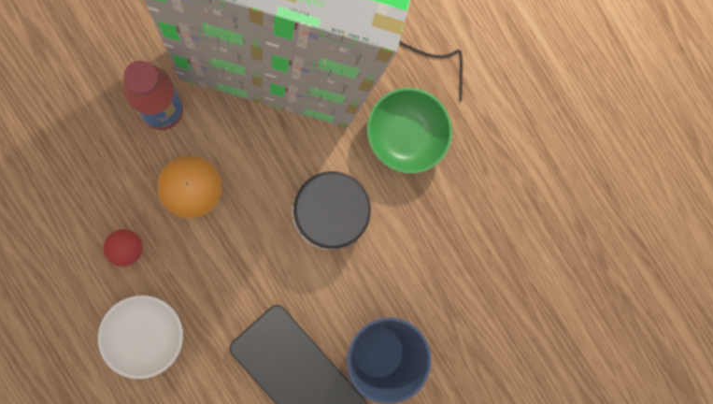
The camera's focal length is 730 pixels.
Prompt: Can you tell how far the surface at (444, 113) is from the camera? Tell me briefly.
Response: Looks like 82.1cm.

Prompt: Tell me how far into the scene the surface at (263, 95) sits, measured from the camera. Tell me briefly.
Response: 78.1cm, roughly.

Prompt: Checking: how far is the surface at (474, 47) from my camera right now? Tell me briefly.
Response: It's 86.0cm away.

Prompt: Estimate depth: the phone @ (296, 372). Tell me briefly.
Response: The phone @ (296, 372) sits about 79.3cm away.

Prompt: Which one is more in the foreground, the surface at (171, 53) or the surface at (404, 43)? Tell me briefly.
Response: The surface at (171, 53), by the look of it.

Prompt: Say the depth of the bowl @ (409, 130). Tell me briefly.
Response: About 83.7cm.

